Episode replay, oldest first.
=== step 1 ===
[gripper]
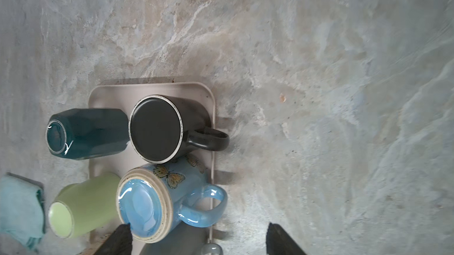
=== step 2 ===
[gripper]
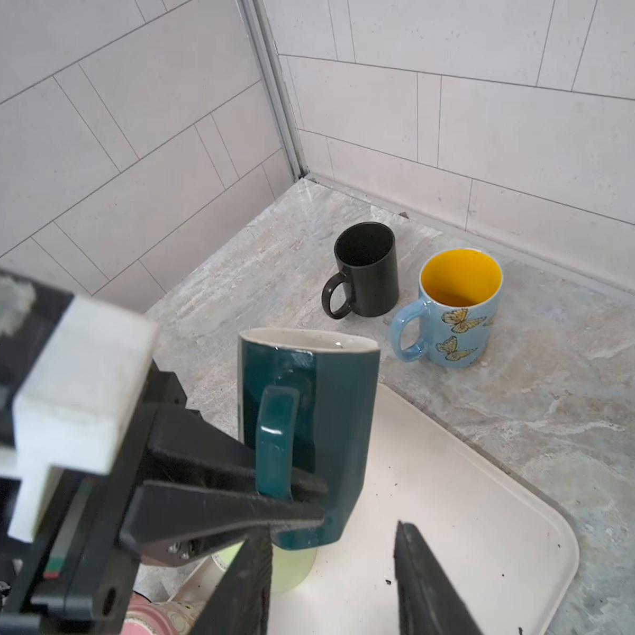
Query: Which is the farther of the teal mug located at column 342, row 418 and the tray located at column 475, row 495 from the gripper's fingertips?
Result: The tray
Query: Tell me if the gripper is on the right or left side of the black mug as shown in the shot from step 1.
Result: Right
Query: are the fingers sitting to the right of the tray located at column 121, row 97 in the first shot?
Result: Yes
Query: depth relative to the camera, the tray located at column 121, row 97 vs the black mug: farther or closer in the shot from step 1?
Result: Farther
